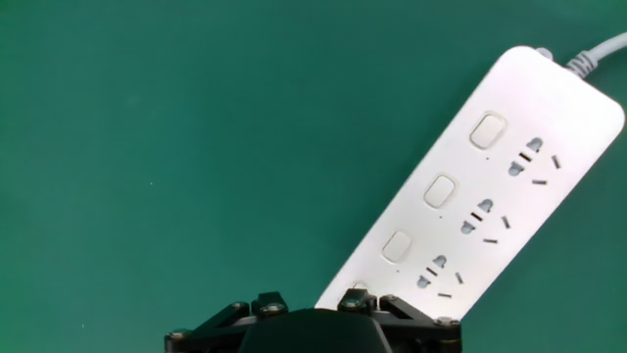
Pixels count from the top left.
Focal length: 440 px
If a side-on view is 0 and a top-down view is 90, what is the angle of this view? about 75 deg
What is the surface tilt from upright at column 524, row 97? about 90 deg
